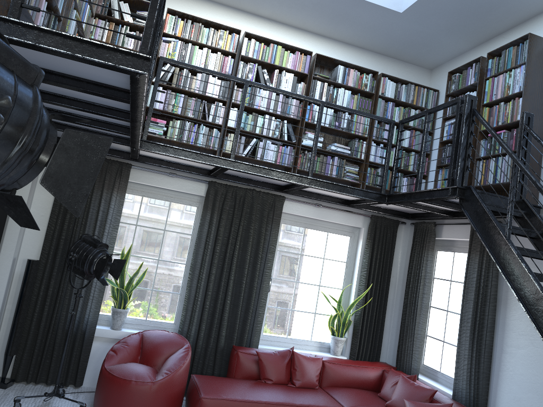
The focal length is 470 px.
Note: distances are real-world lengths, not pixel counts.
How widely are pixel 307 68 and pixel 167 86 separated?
1.68m

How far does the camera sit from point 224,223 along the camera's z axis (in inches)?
211

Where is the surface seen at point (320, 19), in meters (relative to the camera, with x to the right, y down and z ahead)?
(0.58, -1.98, 5.65)

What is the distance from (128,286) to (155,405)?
1.32 m

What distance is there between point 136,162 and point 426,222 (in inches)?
138

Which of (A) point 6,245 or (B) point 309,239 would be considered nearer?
(A) point 6,245

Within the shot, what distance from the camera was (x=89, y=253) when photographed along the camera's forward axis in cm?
425

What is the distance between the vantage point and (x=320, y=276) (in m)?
5.90

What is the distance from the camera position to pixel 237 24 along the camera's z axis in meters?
5.73

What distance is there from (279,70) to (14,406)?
14.2 feet

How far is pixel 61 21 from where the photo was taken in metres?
3.18

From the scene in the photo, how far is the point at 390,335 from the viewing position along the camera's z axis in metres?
5.96

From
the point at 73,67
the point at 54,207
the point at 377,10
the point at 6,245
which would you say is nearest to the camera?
the point at 73,67

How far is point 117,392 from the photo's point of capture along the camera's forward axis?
13.6 feet

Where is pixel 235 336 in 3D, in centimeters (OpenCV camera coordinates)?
(-40, 170, 527)

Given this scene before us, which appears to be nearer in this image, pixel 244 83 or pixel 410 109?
pixel 244 83

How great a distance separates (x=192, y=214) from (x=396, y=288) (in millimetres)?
2778

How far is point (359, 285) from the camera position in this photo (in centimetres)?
585

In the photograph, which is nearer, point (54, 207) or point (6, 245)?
point (6, 245)

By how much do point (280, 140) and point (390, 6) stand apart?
6.23ft

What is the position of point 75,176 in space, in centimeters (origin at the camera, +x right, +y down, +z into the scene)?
(-45, -2, 109)

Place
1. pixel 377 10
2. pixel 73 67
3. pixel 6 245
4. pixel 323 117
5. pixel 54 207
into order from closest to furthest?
pixel 73 67 → pixel 6 245 → pixel 54 207 → pixel 377 10 → pixel 323 117

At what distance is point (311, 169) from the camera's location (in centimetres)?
483
